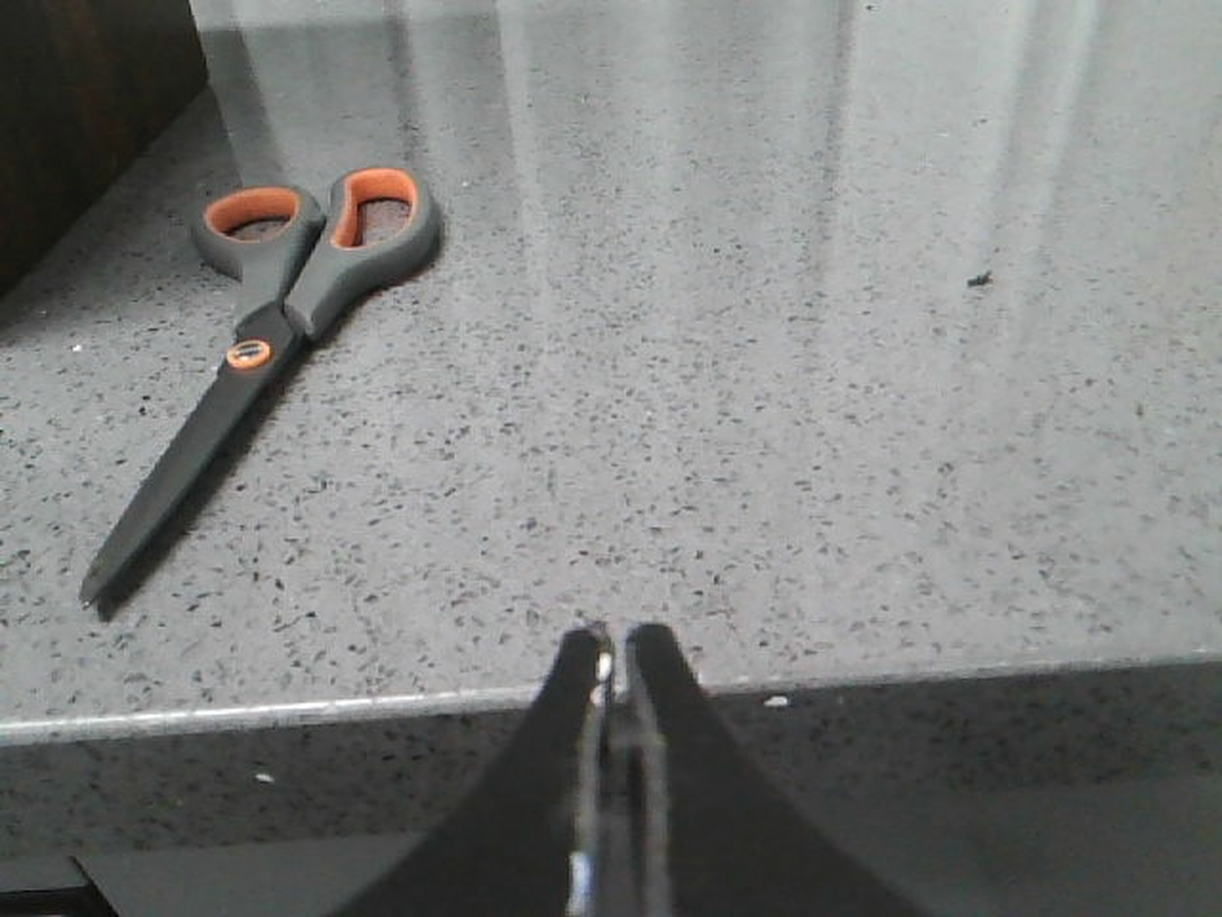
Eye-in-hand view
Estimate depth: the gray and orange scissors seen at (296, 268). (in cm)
27.9 centimeters
